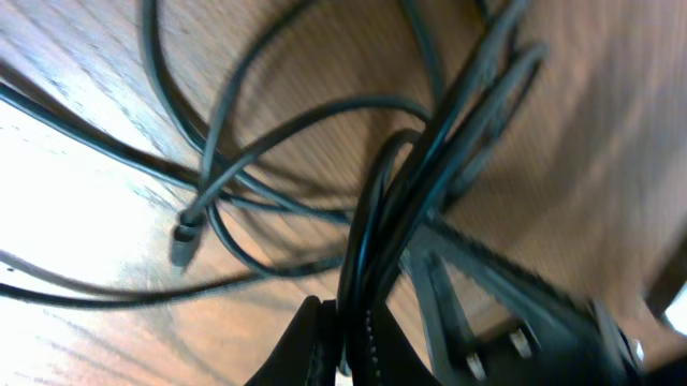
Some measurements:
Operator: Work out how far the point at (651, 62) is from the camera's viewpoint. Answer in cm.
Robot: Close to 20.4 cm.
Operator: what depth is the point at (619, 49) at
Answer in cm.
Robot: Roughly 19.1 cm.
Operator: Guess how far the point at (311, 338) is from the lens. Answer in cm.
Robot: Around 6.9 cm.
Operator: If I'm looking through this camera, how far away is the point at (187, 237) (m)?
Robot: Depth: 0.154 m.
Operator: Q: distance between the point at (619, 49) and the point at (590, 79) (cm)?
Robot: I get 2.1 cm.
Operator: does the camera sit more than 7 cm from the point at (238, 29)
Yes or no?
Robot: yes
